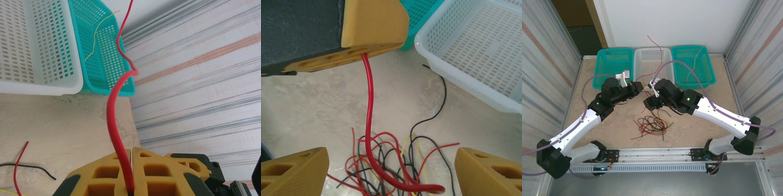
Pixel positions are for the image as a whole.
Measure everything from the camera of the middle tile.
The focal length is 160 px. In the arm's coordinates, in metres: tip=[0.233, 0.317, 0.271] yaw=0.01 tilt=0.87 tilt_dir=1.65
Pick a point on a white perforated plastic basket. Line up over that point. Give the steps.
White perforated plastic basket: pixel (481, 49)
Spot straight below the gripper: (403, 161)
Gap right in the image: about 0.201 m
Gap up in the image: about 0.256 m
Image right, in the arm's axes = (cos(yaw), sin(yaw)) = (cos(0.01), sin(0.01)) = (1.000, 0.010)
Image up, in the arm's axes = (-sin(yaw), cos(yaw)) = (-0.010, 1.000)
Move = gap right * image right + gap up * image up = 0.201 * (1.000, 0.010) + 0.256 * (-0.010, 1.000) = (0.198, 0.258) m
Goal = tip + move = (0.233, 0.317) + (0.198, 0.258) = (0.431, 0.575) m
Distance to move = sqrt(0.198^2 + 0.258^2) = 0.325 m
Lined up already (within 0.02 m)? 0.325 >= 0.02, so no
